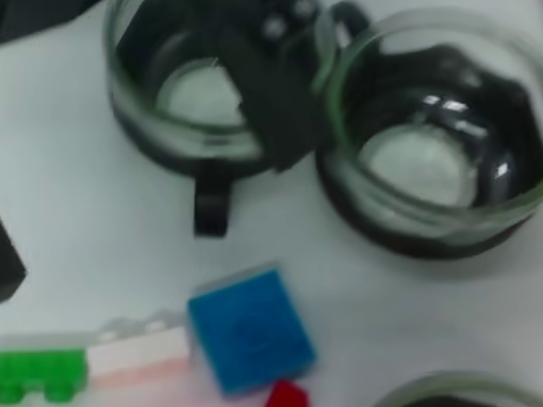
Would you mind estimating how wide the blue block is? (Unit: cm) Around 3.1 centimetres across.
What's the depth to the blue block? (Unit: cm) 30.3 centimetres, roughly.
